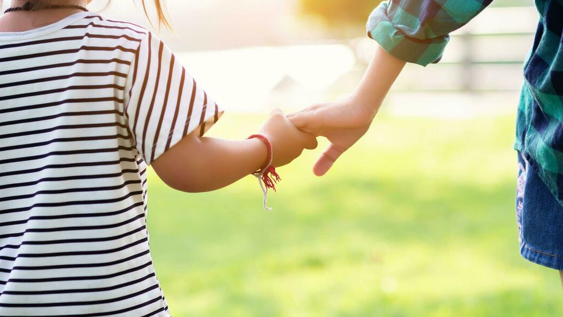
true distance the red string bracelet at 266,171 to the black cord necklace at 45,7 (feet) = 1.1
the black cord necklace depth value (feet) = 4.6
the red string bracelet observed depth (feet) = 4.9
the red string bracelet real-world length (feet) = 0.3
